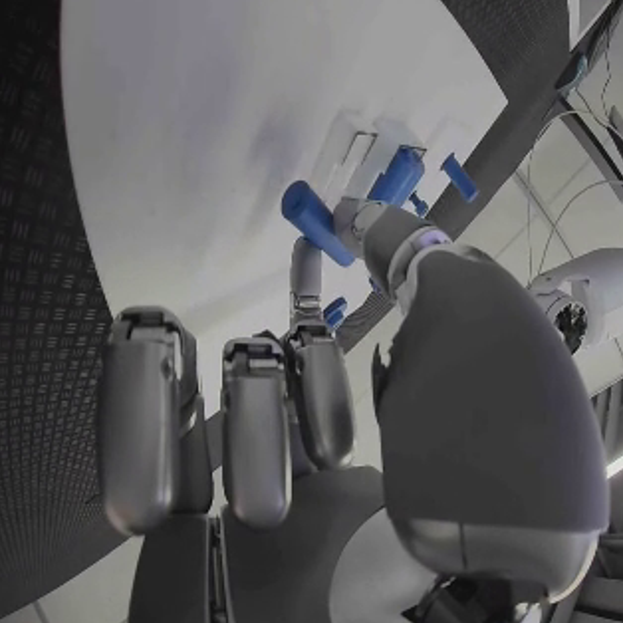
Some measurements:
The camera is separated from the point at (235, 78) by 7.3 cm.
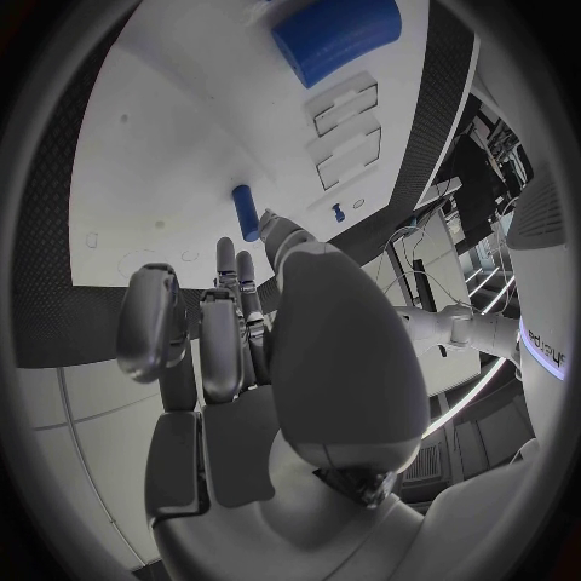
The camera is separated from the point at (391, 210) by 35.3 cm.
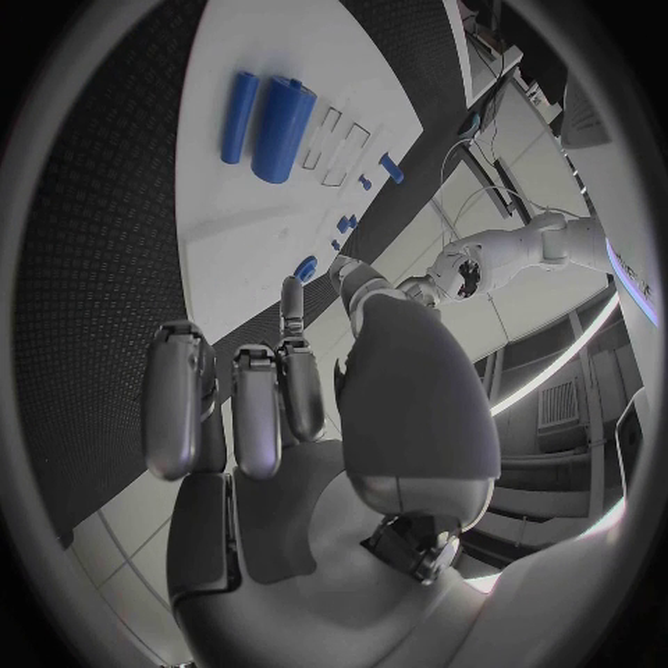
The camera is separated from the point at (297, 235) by 27.6 cm.
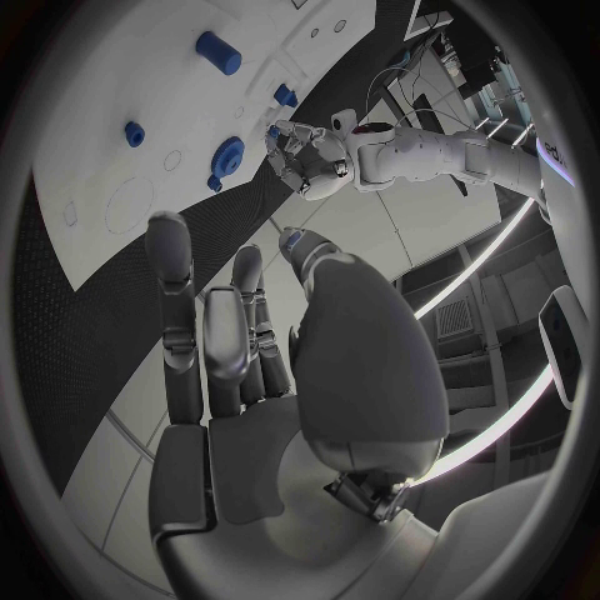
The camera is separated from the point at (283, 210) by 125.3 cm.
